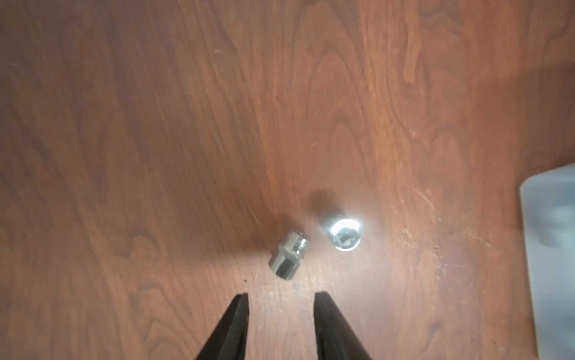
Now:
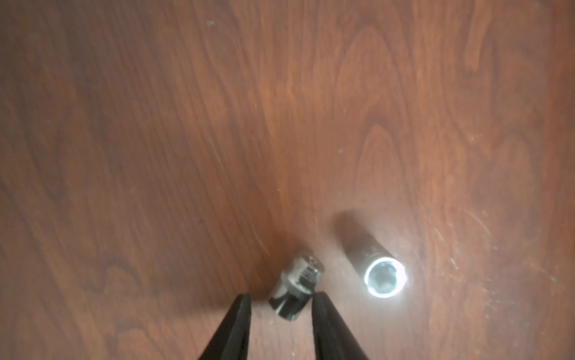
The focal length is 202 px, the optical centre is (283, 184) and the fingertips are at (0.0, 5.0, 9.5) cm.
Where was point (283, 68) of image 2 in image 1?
[269, 83]
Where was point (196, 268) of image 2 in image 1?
[203, 236]
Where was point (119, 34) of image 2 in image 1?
[151, 60]
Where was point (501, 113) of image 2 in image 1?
[434, 114]
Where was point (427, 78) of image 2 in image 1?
[376, 89]
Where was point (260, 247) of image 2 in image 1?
[254, 219]
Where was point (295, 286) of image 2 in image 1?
[290, 252]
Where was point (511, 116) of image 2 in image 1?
[442, 116]
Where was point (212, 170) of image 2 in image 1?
[217, 158]
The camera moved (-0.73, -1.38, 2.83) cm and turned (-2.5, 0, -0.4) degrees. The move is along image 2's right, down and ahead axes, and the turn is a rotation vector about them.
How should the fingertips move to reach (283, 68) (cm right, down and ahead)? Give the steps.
In image 1: (269, 83)
Lens distortion: small, but non-square pixels can throw off triangulation
Depth by eye ≈ 8.5 cm
Right of the camera ≈ 0.0 cm
Down from the camera ≈ -4.6 cm
Offset = (right, down, depth) - fingertips = (0.0, -4.6, 8.5) - (0.0, 5.0, 9.5) = (0.0, -9.6, -1.0) cm
Between the fingers? no
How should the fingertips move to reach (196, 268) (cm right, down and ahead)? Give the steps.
In image 1: (203, 236)
Lens distortion: small
Corrected for the turn = (203, 236) rotated by (2.5, 0, 0.4) degrees = (203, 226)
Disparity in y = 226 - 268 = -42 px
Pixels from centre = 226 - 184 = 42 px
Depth = (focal length * move down - pixels from centre * move ahead) / disparity = (202 * (-1.38) - 42 * 2.83) / (-42) = (-278.76 - 118.86) / (-42) = -397.62 / (-42) = 9.5 cm
Right of the camera ≈ -4.1 cm
Down from the camera ≈ 3.7 cm
Offset = (right, down, depth) - fingertips = (-4.1, 3.7, 9.5) - (0.0, 5.0, 9.5) = (-4.1, -1.3, 0.0) cm
Between the fingers? maybe
